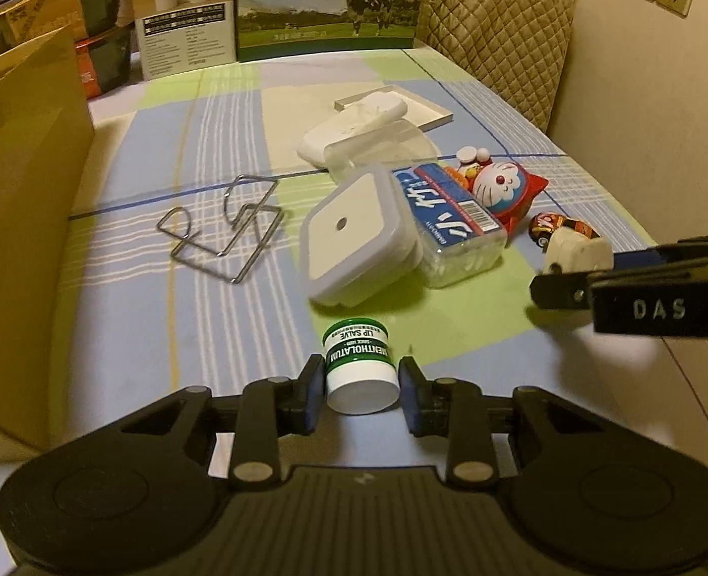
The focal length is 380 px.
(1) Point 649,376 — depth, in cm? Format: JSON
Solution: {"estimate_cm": 18.0}
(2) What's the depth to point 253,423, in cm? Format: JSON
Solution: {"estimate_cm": 8.0}
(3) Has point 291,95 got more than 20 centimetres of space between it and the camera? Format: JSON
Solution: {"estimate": true}
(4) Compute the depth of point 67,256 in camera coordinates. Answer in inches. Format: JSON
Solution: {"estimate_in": 8.3}
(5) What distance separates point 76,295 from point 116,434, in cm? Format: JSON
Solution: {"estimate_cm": 18.0}
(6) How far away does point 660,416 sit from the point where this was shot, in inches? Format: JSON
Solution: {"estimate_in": 6.4}
